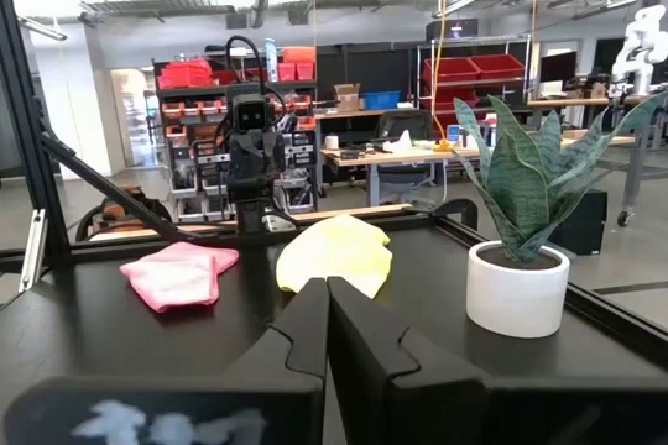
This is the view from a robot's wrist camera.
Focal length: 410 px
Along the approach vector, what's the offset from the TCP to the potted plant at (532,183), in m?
0.261
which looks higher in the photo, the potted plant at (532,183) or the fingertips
the potted plant at (532,183)
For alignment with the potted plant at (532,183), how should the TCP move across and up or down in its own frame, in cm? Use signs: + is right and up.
+21.4, -3.8
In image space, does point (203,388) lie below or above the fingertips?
below
